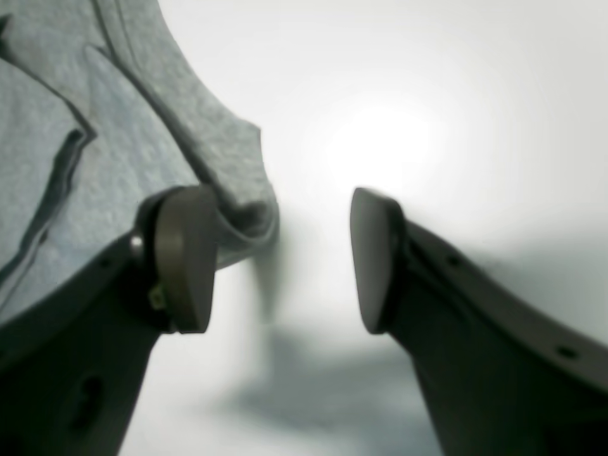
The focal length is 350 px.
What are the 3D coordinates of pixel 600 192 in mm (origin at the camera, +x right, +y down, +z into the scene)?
(89, -11, 110)

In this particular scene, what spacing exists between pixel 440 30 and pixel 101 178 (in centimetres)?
16.0

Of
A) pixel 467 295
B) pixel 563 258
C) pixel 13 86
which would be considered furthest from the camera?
pixel 13 86

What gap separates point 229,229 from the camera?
0.460 ft

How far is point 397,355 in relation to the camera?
5.27 inches

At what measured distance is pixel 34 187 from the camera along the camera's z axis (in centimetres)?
18.2

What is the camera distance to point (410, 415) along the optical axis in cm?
13.4

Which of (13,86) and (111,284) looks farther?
(13,86)

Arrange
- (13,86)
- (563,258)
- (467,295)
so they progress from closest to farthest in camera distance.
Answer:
(467,295) < (563,258) < (13,86)

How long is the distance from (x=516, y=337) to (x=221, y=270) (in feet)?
0.396

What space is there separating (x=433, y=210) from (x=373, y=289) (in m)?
0.047

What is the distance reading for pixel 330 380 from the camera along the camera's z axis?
143mm

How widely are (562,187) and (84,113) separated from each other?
20.3 cm

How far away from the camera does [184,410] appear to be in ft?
0.556

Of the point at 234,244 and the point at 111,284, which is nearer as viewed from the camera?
the point at 111,284

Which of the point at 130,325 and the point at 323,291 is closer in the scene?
the point at 130,325

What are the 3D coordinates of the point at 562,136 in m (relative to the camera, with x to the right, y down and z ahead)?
(0.079, -0.028, 0.111)

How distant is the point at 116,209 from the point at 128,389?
0.373 ft

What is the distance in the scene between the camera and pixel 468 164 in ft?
0.394

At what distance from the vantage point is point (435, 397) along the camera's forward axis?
0.079 metres

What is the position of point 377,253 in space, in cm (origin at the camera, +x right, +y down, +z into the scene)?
(1.9, 0.6, 9.1)

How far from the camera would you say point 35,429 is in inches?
1.98
